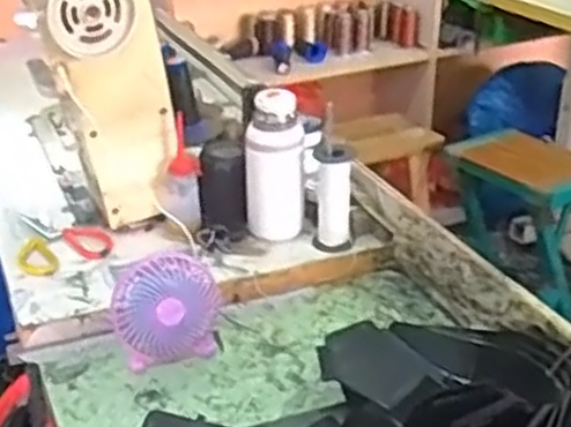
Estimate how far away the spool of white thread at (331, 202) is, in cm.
121.4
